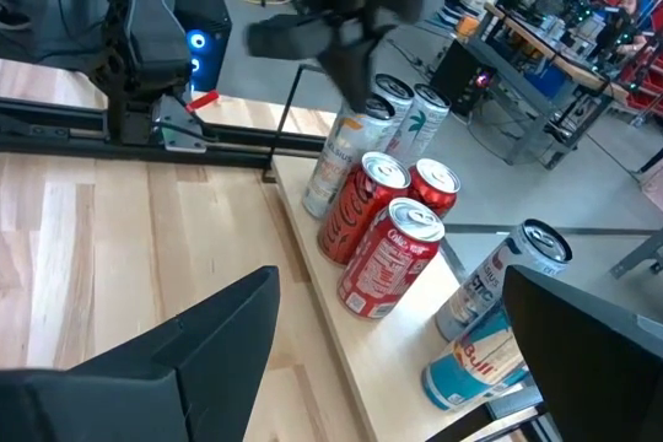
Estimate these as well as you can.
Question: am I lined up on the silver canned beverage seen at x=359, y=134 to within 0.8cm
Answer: nope

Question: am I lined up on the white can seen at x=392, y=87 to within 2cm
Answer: nope

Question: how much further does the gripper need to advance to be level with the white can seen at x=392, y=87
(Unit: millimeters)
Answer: ~405mm

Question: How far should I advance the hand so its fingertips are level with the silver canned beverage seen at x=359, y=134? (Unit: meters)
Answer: ~0.330m

